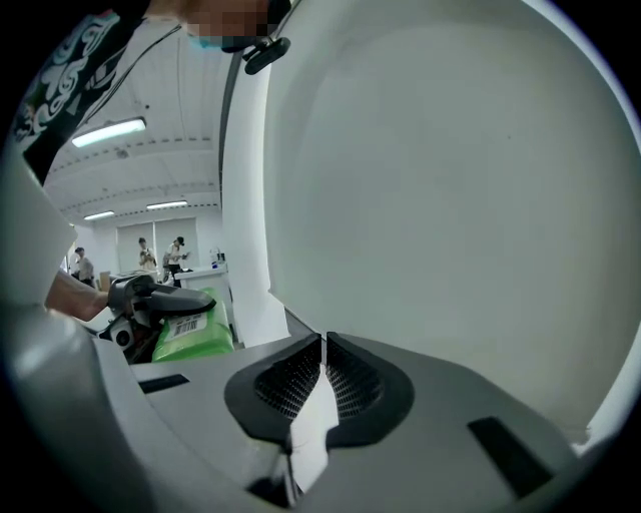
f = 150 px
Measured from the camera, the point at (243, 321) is 61 centimeters away.
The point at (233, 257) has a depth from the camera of 58 centimeters.
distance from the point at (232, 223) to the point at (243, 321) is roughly 43 centimeters
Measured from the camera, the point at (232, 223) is 57 centimeters away.
